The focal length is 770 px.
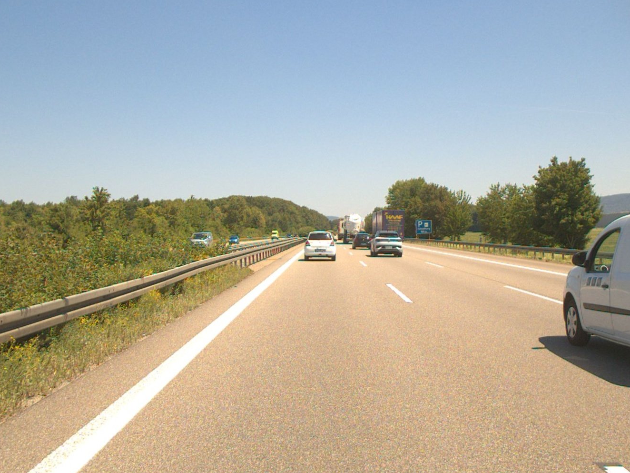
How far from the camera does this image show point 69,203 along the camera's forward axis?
77321 millimetres

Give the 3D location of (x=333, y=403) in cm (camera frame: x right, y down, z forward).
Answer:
(17, 144, 698)

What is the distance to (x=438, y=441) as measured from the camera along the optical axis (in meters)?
5.69

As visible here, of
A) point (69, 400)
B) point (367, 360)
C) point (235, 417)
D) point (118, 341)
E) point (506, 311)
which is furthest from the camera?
point (506, 311)

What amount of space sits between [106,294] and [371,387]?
4.91 meters

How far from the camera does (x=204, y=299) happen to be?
55.3 ft

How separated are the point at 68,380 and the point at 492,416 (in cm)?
426

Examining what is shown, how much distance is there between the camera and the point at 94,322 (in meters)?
10.0

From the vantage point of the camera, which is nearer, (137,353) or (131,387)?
(131,387)

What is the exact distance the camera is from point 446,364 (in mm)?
9032

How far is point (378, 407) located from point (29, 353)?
10.6 feet

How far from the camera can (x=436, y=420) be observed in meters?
6.36

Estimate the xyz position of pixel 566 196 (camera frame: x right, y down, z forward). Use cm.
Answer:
(1930, -296, 5841)

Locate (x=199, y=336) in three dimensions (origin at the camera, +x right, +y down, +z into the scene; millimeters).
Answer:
(-1692, 1393, 11353)

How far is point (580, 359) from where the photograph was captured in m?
9.36

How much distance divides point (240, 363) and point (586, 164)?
183 feet

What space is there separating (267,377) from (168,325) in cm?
485

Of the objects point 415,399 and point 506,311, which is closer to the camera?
point 415,399

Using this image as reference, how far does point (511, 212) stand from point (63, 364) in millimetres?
66248

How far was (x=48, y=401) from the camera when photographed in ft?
23.5

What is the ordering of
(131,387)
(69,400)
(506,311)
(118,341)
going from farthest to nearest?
(506,311) → (118,341) → (131,387) → (69,400)

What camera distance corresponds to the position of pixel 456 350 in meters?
10.1
